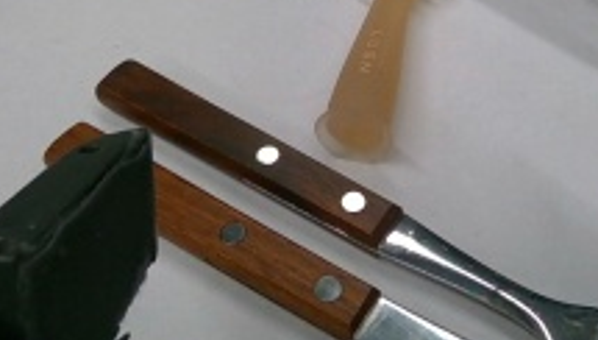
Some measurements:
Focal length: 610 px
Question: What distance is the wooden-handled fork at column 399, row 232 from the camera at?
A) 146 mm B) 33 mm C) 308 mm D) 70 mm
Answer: A

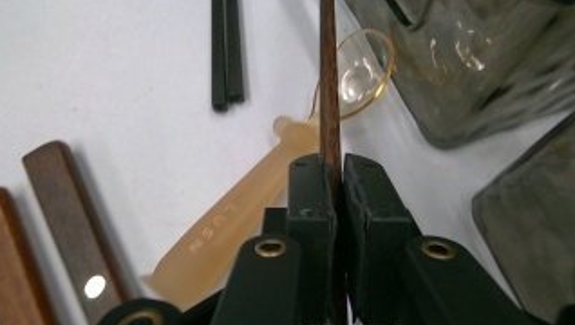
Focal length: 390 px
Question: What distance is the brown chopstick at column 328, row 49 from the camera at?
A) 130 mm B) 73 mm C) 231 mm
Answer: A

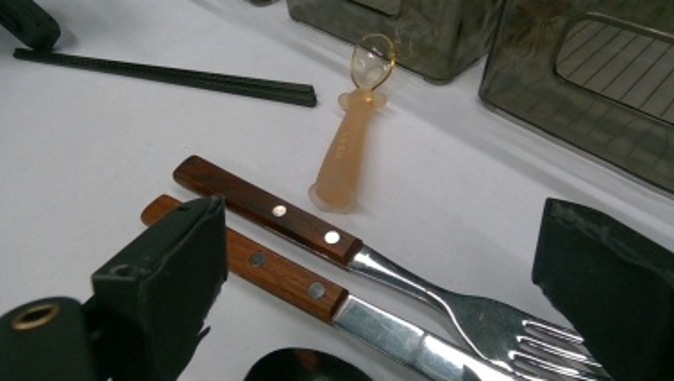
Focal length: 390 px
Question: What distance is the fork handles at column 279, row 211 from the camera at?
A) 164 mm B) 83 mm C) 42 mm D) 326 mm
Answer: A

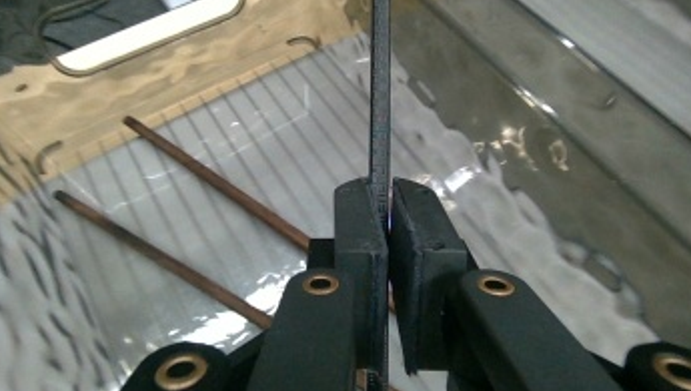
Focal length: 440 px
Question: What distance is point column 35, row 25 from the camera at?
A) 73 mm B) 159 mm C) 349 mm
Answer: B

